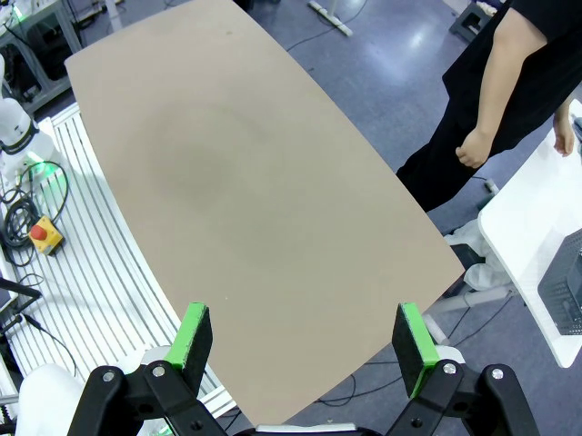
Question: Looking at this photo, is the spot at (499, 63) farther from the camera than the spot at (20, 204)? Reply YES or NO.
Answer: NO.

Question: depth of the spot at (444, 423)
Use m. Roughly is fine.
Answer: 1.40 m.

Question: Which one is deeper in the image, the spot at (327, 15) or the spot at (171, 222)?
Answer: The spot at (327, 15).

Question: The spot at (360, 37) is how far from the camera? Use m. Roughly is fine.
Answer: 2.22 m.

